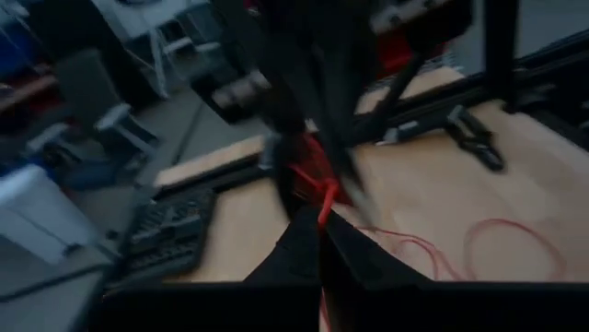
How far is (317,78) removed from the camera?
17.4 centimetres

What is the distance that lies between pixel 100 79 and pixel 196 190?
1600 millimetres

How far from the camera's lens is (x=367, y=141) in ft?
1.791

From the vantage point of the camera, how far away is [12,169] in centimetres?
260.5

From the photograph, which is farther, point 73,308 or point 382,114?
point 73,308

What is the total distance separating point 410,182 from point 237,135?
7.812ft

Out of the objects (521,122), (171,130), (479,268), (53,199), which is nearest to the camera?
(479,268)

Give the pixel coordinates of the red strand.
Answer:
(324, 205)

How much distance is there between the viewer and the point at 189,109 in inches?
150.22

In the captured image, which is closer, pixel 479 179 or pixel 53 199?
pixel 479 179

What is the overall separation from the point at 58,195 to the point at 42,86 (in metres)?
1.706

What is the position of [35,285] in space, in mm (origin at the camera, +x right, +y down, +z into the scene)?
(-1791, 801, 2023)

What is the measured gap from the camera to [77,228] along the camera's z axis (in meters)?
2.151

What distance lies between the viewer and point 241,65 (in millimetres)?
211

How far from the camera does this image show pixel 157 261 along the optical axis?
49.2 centimetres

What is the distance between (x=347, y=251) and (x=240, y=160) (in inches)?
23.24

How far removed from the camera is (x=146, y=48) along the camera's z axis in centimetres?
413.2

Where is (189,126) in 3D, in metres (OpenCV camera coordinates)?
(-1.201, -0.466, 3.327)
